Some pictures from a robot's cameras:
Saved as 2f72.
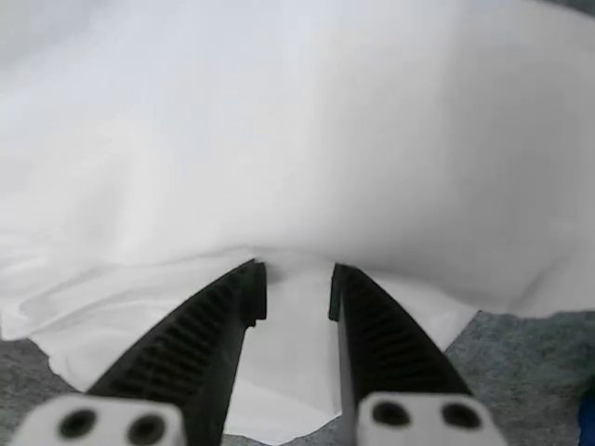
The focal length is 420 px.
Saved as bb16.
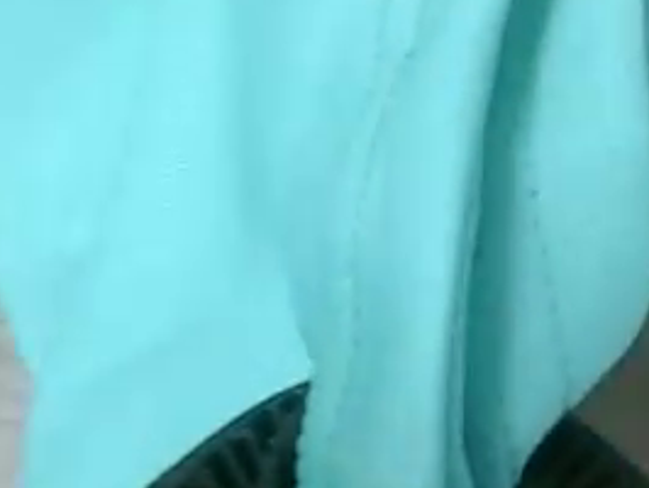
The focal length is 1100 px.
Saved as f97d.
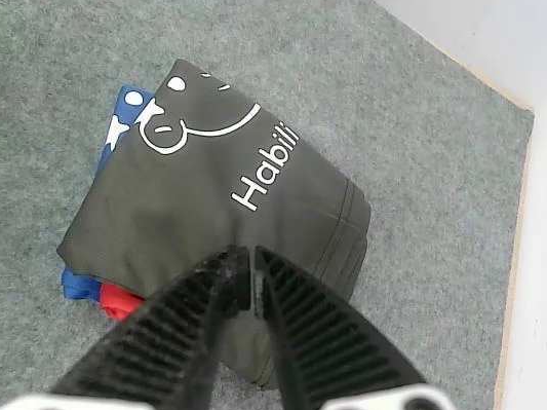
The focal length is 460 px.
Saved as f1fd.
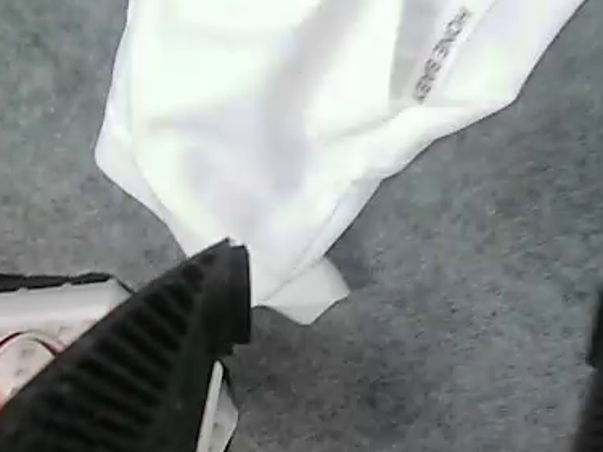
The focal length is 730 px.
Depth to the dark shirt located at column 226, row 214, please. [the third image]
29.6 cm
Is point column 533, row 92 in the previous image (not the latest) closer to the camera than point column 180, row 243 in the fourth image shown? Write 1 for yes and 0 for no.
0
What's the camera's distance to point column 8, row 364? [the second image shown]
24.2 cm
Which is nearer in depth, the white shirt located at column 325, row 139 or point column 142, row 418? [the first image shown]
point column 142, row 418
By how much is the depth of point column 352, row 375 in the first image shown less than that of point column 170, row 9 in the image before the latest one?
26.5 cm
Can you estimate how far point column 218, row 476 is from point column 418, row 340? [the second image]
2.4 cm
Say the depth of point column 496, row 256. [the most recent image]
23.1 cm
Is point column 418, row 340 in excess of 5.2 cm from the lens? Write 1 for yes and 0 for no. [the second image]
1
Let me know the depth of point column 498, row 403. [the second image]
11.8 cm
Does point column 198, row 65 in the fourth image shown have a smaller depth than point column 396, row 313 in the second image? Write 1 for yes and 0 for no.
0
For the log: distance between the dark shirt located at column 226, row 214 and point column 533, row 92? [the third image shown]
44.2 cm
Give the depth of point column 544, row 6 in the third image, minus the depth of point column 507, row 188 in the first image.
45.3 cm
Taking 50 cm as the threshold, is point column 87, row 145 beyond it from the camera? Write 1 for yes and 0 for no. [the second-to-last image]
0
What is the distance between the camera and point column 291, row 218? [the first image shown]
12.6 cm
